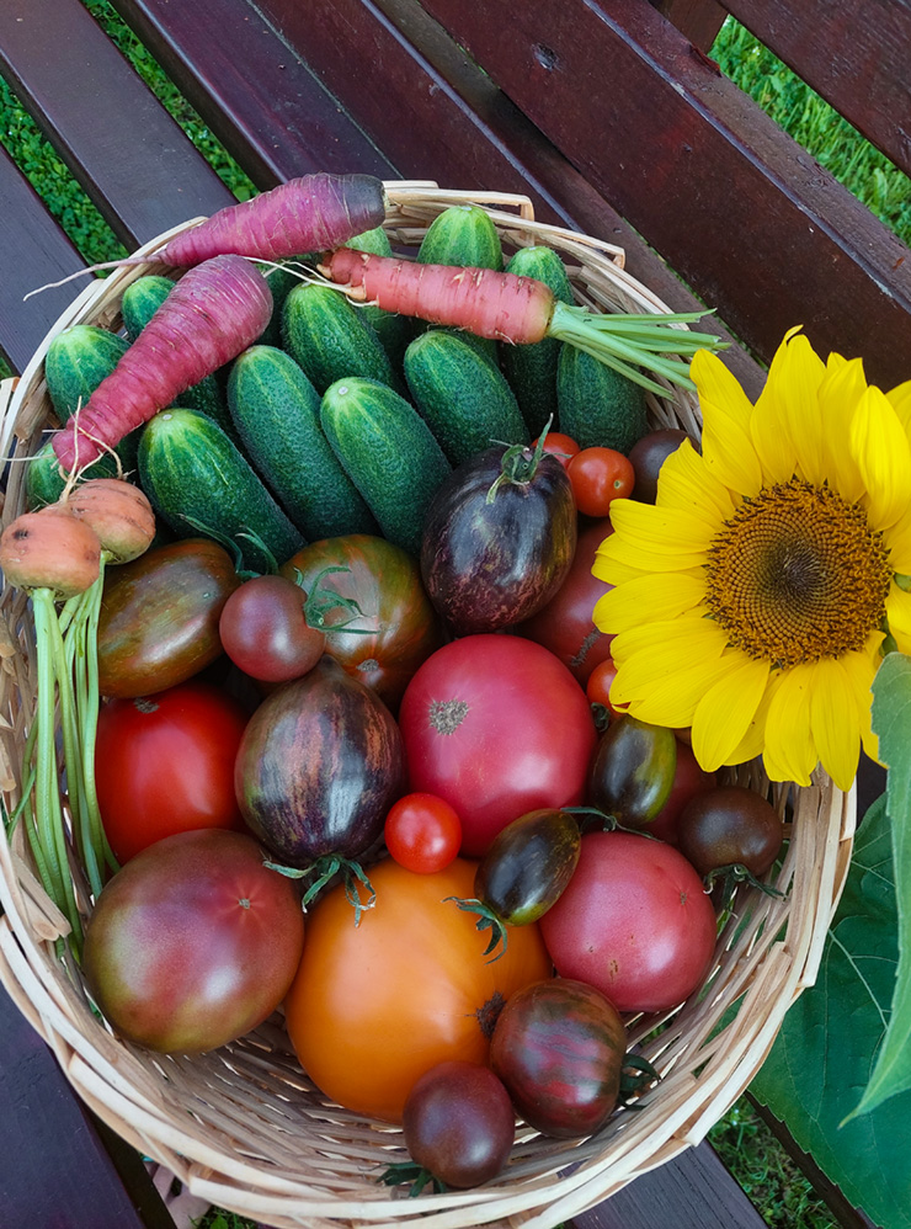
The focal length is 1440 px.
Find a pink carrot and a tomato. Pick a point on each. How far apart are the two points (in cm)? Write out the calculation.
Pink carrot: pixel (170, 354), depth: about 58.3 cm
Tomato: pixel (399, 987), depth: about 52.3 cm
Gap in the image plane: about 25.9 cm
Depth gap = 58.3 - 52.3 = 6.0 cm
Straight-line distance = sqrt(gap in the image plane^2 + depth gap^2) = sqrt(25.9^2 + 6.0^2) = 26.6 cm
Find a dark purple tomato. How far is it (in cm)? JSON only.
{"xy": [193, 942], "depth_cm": 50.2}
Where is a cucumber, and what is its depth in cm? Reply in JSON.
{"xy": [292, 446], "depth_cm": 60.4}
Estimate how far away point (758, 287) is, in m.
0.690
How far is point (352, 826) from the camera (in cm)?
53.7
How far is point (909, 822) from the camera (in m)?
0.441
